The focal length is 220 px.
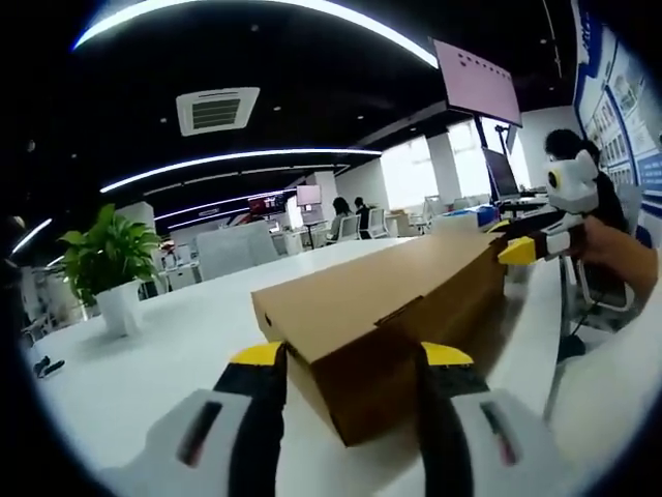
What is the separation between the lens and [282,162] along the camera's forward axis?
486.8cm

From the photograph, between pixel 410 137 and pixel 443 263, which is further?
pixel 410 137

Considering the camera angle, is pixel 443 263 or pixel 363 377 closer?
pixel 363 377

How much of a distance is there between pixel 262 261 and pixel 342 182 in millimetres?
5207

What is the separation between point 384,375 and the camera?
0.109 m

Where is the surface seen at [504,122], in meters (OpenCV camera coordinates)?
(0.797, -0.650, 0.736)

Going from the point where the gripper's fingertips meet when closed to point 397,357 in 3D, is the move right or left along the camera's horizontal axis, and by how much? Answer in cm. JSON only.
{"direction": "right", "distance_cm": 3.2}

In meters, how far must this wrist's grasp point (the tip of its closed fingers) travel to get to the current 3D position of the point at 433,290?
0.066

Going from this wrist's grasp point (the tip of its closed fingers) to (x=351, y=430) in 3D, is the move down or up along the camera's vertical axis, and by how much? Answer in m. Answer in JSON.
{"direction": "down", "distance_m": 0.064}

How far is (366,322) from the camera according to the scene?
0.370ft

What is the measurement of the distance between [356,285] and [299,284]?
0.060 m

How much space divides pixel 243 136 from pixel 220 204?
271.9 cm

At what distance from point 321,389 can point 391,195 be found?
5705mm

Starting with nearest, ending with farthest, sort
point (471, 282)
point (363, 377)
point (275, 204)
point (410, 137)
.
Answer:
1. point (363, 377)
2. point (471, 282)
3. point (275, 204)
4. point (410, 137)

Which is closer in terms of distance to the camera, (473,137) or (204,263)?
(204,263)

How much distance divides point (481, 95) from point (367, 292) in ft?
3.454

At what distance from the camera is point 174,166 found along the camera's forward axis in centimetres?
263.8

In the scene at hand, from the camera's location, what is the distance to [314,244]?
13.839ft

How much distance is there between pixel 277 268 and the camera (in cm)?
86.8

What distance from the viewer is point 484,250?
0.192m

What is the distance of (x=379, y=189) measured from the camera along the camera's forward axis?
548.9 centimetres

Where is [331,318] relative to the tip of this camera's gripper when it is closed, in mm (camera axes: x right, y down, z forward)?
(-7, -10, 1)

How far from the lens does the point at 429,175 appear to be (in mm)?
4611

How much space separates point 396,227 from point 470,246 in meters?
4.223

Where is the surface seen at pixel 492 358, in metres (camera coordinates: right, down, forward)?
(0.138, 0.101, 0.152)

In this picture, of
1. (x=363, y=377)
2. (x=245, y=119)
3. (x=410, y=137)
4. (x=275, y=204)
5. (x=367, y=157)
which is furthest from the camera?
(x=367, y=157)

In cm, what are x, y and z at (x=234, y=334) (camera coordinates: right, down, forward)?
(-18.9, 14.0, 31.1)
